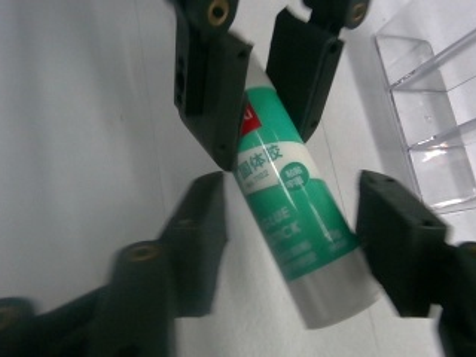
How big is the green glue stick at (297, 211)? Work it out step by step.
Actual span ≈ 6.4 cm
Edges: (247, 105), (347, 316)
Apparent span = √((347 - 247)² + (316 - 105)²) = 233 px
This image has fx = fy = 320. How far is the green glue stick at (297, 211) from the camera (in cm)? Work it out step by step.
Depth = focal length × actual span / apparent span = 320 × 6.4 / 233 = 8.8 cm
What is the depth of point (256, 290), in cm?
14.3
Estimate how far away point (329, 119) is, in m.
0.184
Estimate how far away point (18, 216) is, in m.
0.115
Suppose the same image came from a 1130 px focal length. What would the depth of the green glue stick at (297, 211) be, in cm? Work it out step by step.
Depth = focal length × actual span / apparent span = 1130 × 6.4 / 233 = 31.0 cm
